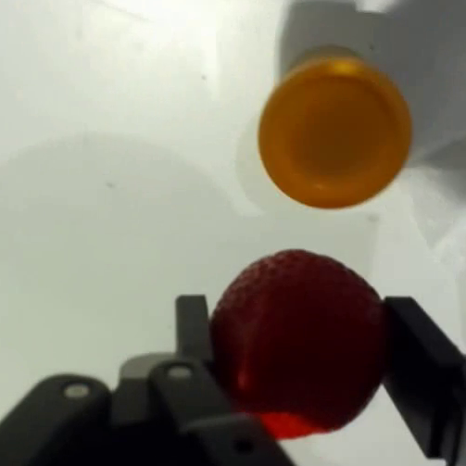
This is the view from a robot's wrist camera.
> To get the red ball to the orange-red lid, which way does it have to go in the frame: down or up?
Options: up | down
up
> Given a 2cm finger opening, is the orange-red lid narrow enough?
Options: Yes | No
No
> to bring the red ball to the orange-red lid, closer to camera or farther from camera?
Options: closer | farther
farther
